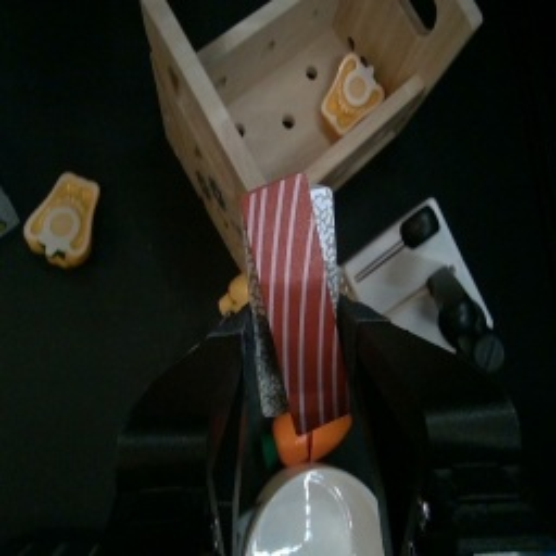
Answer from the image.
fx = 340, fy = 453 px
The camera sees pixel column 348, row 533 at a depth of 24.8 centimetres.
In camera coordinates, the wooden board at column 302, row 79 has a depth of 35.2 centimetres.
The direct distance between pixel column 77, row 331 and the wooden board at column 302, row 79 works out to 28.0 centimetres.
Measured from the camera, pixel column 511, row 378 is 35.7 centimetres away.
